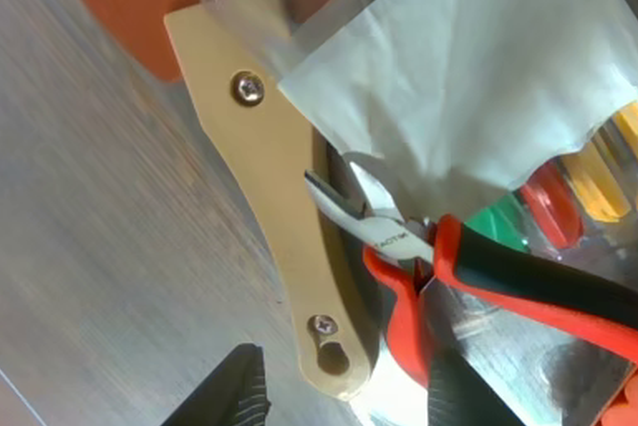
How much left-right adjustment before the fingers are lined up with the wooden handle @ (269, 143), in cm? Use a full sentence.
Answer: The sideways correction needed to align the end effector with the wooden handle is 2.0 centimeters left.
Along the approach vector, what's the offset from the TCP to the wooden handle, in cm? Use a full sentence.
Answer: Moving straight along its axis, the tool tip reaches the level of the wooden handle after 6.6 centimeters.
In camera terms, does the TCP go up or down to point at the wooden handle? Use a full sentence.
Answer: To aim directly at the wooden handle, the end effector must shift, in its own camera frame, up.
